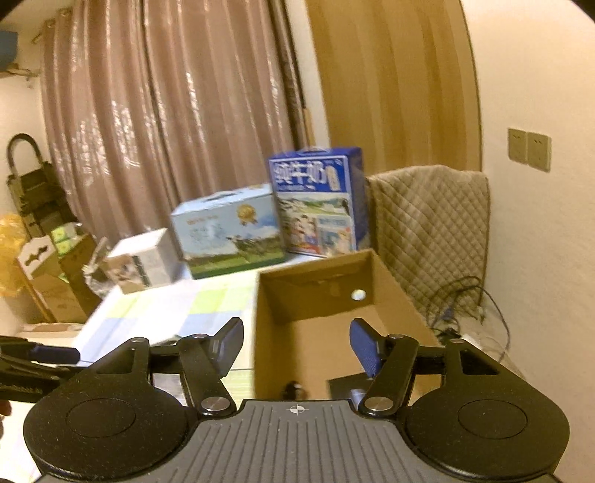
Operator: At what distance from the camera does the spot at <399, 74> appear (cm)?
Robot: About 61.0 cm from the camera.
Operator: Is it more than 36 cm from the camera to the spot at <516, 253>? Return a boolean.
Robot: true
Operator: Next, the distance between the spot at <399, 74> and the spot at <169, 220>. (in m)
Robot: Best guess: 1.554 m.
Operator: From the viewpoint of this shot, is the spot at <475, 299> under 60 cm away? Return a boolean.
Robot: false
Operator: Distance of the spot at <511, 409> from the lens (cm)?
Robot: Looks like 4.4 cm.
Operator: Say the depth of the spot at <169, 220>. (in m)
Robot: Approximately 1.672 m.
